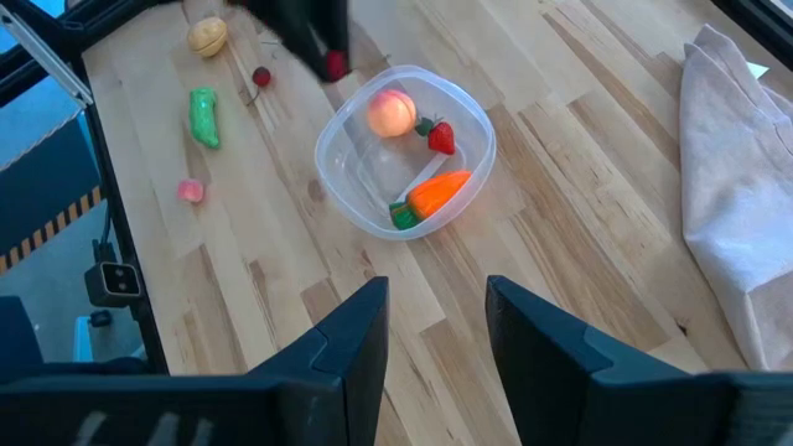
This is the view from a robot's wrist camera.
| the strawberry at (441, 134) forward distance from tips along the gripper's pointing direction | 34 cm. |
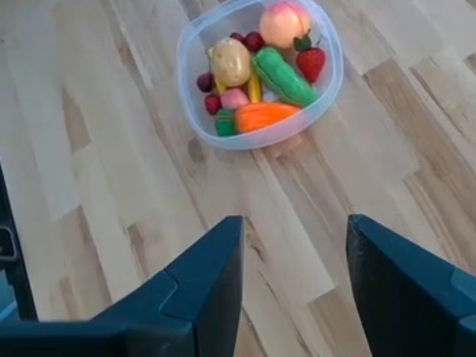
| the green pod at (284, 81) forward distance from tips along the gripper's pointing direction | 35 cm. |
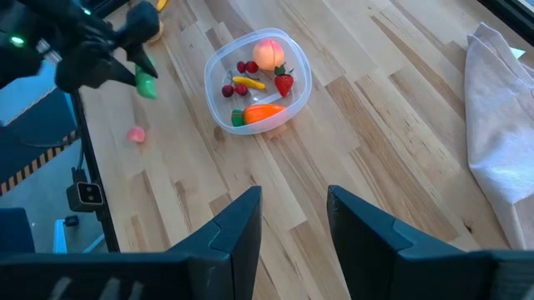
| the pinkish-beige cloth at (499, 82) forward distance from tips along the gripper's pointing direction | 29 cm. |
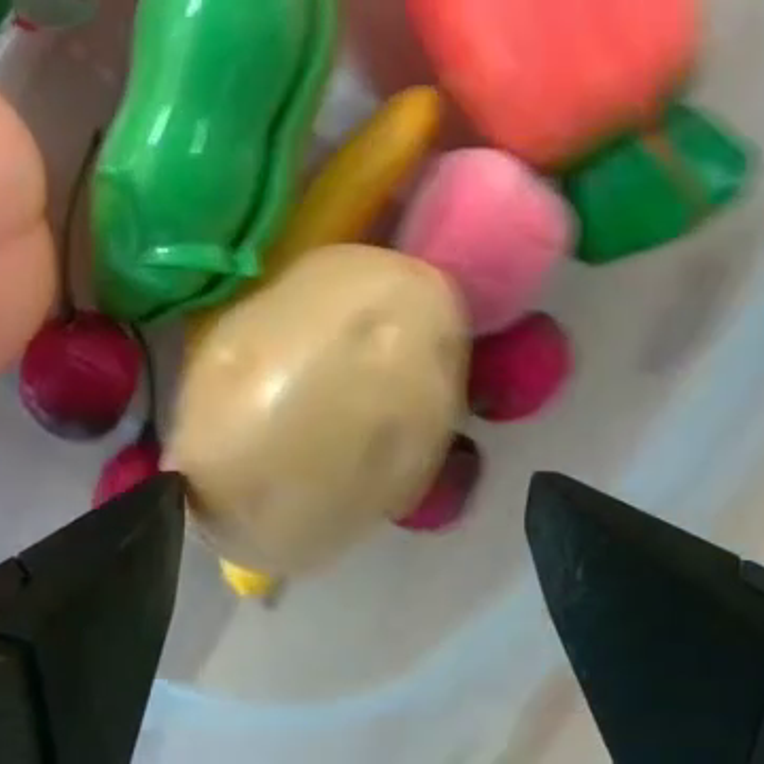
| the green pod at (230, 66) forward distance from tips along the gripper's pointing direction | 1 cm. |
